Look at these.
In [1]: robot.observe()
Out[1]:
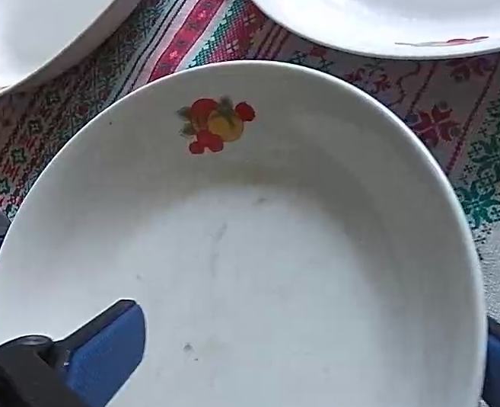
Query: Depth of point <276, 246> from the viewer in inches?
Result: 6.9 inches.
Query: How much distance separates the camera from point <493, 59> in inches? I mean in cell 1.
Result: 7.2 inches.
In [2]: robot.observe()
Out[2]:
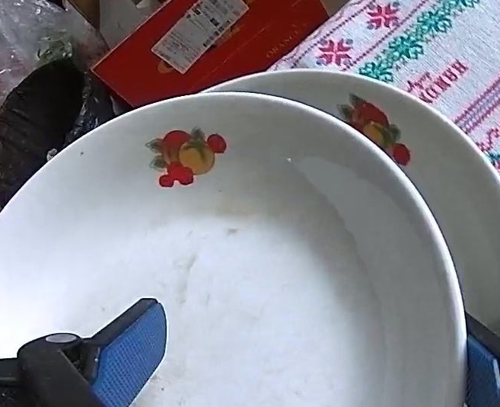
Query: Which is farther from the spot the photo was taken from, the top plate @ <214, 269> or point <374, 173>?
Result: The top plate @ <214, 269>.
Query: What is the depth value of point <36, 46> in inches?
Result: 39.0 inches.
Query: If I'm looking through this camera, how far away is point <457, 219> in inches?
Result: 5.7 inches.
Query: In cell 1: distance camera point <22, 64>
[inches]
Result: 12.0 inches.
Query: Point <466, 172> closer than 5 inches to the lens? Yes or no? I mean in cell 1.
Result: No.
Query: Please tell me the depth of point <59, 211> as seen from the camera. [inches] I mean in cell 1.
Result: 7.8 inches.
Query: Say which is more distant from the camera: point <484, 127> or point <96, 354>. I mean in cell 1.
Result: Point <484, 127>.
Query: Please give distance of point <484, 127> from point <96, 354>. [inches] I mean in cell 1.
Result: 5.5 inches.
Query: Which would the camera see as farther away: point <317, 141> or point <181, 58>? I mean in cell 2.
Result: Point <181, 58>.
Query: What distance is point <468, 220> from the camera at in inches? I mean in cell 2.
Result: 5.6 inches.
